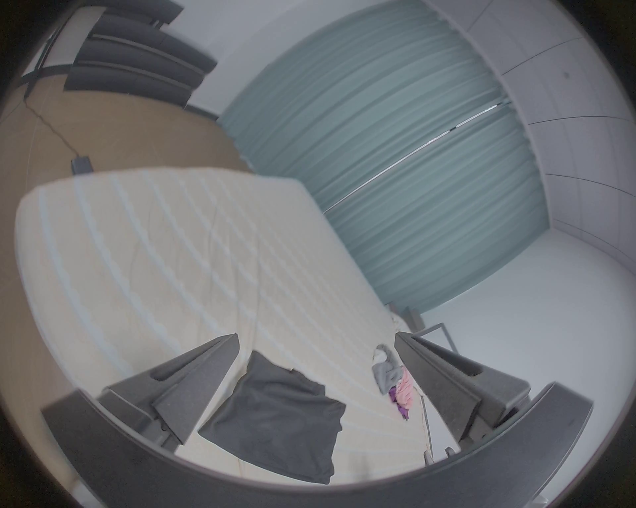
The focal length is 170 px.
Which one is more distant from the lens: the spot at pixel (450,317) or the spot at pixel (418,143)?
spot at pixel (450,317)
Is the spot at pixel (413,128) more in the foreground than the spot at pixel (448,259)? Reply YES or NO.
YES
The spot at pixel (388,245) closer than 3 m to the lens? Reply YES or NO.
YES
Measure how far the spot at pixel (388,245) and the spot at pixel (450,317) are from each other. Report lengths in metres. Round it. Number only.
1.1
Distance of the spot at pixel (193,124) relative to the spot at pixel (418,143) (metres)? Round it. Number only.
2.1
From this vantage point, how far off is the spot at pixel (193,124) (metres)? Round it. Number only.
1.1
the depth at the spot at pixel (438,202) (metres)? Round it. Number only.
1.4
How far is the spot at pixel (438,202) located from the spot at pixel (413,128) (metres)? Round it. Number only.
0.7
